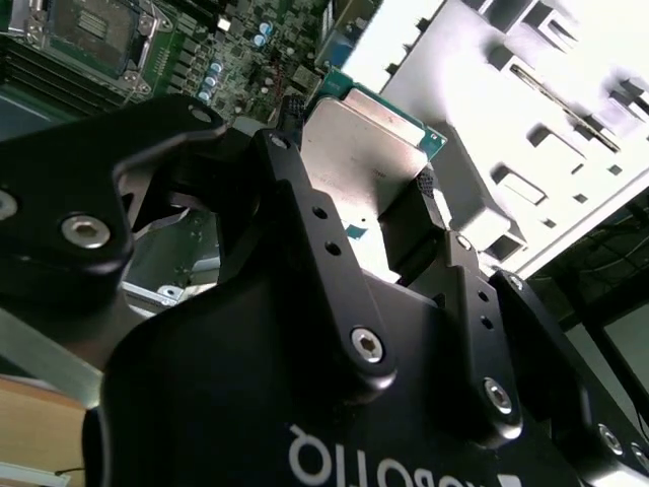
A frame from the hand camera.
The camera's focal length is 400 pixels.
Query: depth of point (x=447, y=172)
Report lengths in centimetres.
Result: 32
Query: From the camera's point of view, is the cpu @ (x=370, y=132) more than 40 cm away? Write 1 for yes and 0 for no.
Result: 0
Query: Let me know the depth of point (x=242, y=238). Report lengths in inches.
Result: 4
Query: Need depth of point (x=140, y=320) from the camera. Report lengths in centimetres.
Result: 7
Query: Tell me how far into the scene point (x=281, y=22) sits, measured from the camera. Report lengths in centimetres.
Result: 30
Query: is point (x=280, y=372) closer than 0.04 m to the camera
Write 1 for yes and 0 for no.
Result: 0
